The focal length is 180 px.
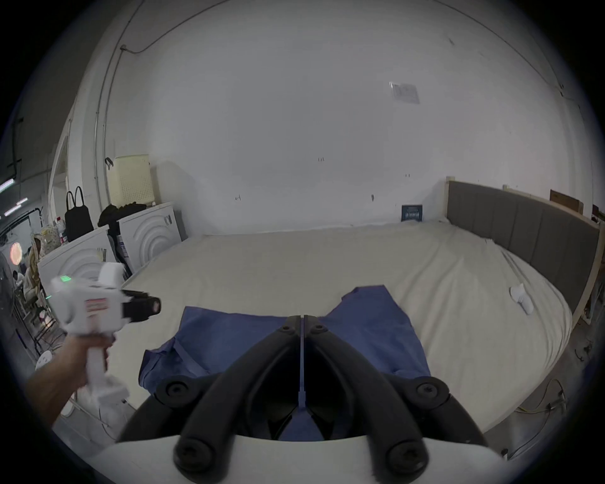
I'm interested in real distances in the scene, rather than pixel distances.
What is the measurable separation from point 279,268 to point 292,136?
0.913 m

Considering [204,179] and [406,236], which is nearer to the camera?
[406,236]

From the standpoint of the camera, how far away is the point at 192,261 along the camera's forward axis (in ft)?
2.783

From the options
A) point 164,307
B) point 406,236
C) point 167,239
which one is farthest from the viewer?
point 167,239

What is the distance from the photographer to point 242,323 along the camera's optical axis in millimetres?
427

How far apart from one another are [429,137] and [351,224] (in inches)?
36.31

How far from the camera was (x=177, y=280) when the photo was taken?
26.23 inches

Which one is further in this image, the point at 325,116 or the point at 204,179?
the point at 204,179

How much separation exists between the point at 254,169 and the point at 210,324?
3.589ft

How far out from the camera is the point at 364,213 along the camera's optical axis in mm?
1219

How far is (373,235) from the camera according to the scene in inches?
37.18

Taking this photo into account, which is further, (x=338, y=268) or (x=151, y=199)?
(x=151, y=199)

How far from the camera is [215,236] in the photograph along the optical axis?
49.16 inches

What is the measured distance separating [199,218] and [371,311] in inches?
59.79

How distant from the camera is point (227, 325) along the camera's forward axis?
419mm

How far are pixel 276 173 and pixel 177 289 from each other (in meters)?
0.959

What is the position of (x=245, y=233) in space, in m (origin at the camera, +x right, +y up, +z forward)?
(-0.454, 0.073, 1.384)

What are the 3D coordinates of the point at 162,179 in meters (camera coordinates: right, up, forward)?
(-1.351, 0.602, 1.313)

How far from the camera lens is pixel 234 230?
1.391 metres

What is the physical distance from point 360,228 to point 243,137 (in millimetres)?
1042

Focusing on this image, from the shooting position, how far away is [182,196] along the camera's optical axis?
1.349 m

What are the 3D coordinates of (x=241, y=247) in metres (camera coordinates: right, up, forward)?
(-0.345, -0.030, 0.971)

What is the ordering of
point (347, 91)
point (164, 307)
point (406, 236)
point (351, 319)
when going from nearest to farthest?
point (351, 319) < point (164, 307) < point (406, 236) < point (347, 91)
